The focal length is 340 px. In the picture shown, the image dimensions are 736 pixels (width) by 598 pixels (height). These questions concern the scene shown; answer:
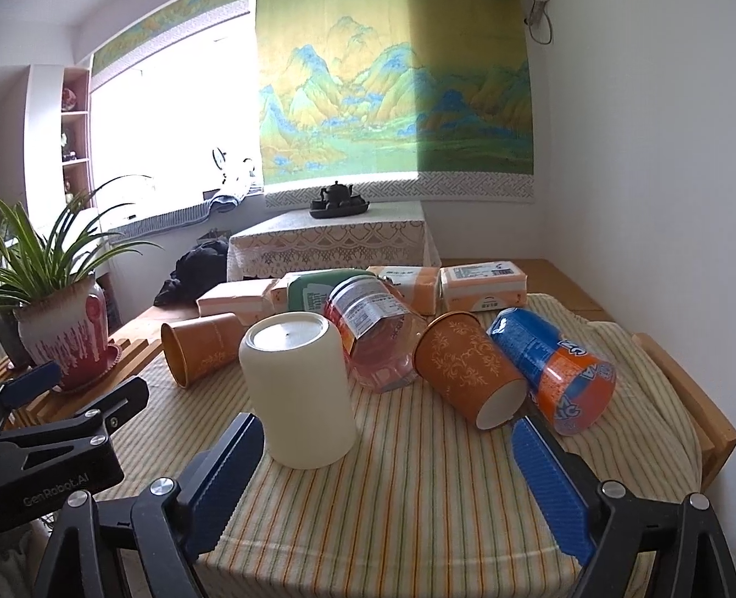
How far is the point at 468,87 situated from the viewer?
4.765 ft

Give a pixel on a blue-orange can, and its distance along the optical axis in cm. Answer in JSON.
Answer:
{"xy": [556, 371], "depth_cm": 21.3}

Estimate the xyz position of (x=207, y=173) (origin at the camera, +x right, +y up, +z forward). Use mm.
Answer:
(-1236, 981, 2277)

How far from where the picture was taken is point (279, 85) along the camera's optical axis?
5.111 ft

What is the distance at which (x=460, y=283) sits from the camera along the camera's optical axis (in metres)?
0.432

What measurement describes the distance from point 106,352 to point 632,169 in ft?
4.796

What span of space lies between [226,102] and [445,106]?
1.313 m

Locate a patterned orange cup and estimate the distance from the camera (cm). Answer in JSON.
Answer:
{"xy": [468, 376], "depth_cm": 23.8}

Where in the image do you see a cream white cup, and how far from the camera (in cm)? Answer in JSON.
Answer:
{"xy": [300, 390], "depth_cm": 20.2}

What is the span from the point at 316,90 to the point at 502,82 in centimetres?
97.8

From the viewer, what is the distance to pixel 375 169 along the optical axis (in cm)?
169.4

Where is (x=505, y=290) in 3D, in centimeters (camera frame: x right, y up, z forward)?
(18.2, 1.3, 42.3)

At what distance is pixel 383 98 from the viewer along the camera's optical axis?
1539 mm

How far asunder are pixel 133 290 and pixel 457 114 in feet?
8.225

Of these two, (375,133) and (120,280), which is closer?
(375,133)

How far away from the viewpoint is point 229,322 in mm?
359

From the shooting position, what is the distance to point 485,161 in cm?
159.6

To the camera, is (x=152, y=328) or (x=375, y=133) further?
(x=375, y=133)

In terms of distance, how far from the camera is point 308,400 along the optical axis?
205 mm

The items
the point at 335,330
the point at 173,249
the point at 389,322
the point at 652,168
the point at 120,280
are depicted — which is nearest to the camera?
the point at 335,330

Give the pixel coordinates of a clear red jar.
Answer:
(374, 338)
